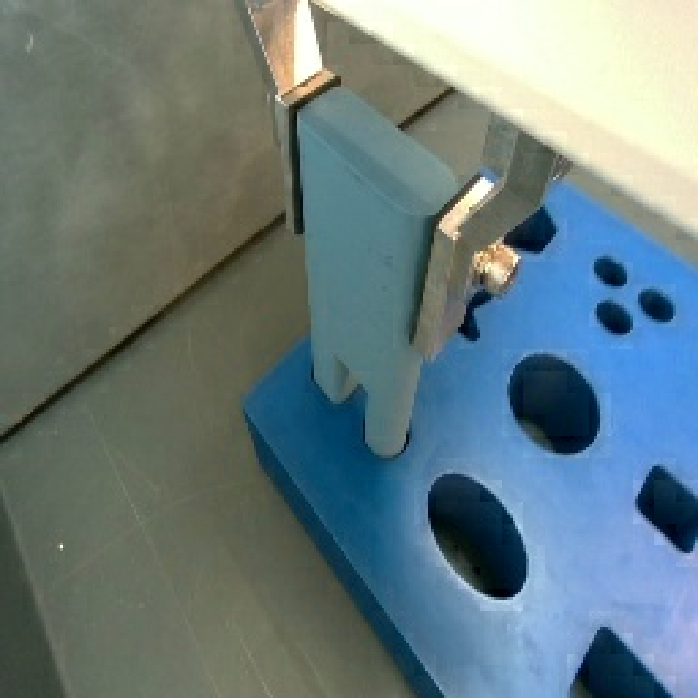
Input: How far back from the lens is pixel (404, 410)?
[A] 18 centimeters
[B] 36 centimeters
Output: A
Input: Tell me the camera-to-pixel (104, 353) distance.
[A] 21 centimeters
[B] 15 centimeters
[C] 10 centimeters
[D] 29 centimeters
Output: D
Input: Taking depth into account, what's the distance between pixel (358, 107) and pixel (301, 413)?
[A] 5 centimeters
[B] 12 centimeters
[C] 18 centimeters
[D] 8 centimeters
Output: B
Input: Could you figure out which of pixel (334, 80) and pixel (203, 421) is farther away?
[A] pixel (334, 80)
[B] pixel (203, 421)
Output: B
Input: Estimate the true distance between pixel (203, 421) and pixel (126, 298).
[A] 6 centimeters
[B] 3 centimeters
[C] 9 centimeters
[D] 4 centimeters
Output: C
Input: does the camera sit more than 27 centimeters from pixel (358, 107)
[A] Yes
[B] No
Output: B
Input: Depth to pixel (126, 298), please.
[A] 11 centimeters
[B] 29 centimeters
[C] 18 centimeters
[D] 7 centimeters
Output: B
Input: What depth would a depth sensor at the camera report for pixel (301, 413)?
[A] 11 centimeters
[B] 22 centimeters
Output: B
